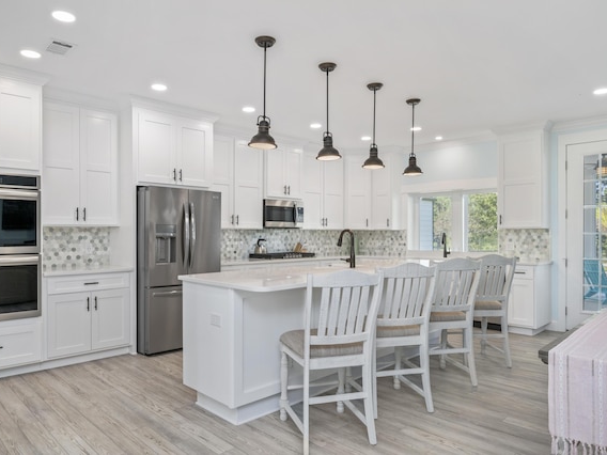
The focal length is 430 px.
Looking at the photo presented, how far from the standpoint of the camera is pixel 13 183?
3.62 meters

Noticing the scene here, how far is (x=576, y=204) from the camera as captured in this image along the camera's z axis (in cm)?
534

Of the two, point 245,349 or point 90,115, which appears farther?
point 90,115

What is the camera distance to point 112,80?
152 inches

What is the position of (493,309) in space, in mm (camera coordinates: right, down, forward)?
(1718, 742, 3961)

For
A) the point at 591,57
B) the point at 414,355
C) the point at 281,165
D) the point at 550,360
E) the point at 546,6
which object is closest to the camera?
the point at 550,360

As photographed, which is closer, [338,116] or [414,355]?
[414,355]

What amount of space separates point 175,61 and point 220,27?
0.73 metres

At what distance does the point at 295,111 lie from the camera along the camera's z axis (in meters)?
4.87

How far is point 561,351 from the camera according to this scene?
1632mm

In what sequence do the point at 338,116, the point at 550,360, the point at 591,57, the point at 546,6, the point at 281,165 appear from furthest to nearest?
the point at 281,165
the point at 338,116
the point at 591,57
the point at 546,6
the point at 550,360

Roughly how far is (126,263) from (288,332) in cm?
241

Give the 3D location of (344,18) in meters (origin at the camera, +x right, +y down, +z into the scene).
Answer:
(0.26, -1.33, 2.76)

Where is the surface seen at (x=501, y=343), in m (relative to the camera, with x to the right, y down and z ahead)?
(2.22, 1.30, 4.90)

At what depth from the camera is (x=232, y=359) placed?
106 inches

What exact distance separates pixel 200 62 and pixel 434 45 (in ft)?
5.92

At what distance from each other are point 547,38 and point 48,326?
4642 mm

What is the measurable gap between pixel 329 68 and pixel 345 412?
2.63 meters

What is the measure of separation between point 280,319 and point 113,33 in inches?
90.3

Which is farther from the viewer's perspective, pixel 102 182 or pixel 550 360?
pixel 102 182

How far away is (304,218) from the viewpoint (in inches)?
256

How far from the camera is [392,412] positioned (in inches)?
117

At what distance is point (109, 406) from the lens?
3.03 m
